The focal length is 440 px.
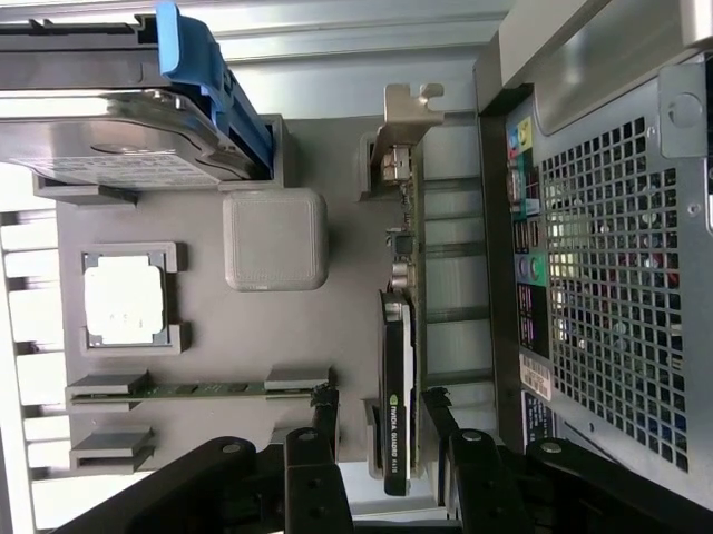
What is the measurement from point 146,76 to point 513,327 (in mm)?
220

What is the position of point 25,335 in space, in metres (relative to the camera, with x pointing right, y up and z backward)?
(-0.205, -0.039, -0.270)

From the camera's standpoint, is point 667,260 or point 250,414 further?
point 250,414

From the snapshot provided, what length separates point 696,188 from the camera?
11.9 centimetres

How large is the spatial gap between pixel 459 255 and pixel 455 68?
113mm

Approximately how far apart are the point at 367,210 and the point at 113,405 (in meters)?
0.180

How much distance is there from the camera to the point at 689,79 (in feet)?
0.372

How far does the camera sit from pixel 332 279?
0.265m

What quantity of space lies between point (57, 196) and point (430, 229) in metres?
0.206

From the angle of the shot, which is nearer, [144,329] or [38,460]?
[144,329]

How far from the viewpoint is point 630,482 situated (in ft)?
0.281

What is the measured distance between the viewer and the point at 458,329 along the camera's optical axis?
272 millimetres

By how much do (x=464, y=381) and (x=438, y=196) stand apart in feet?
0.380

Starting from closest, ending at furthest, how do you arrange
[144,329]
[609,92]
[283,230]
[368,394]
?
[283,230], [609,92], [144,329], [368,394]

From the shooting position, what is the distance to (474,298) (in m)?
0.271

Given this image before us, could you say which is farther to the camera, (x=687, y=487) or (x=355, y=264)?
(x=355, y=264)

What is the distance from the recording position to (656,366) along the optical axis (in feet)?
0.461

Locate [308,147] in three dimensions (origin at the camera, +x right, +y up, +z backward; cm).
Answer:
(-2.8, 7.4, -26.0)

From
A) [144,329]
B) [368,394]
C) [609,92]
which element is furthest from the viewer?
[368,394]

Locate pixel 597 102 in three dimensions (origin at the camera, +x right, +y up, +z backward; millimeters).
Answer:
(90, 63, -162)

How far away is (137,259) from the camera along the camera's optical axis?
247 millimetres

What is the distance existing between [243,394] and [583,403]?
0.170 metres

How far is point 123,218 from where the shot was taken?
0.258 meters
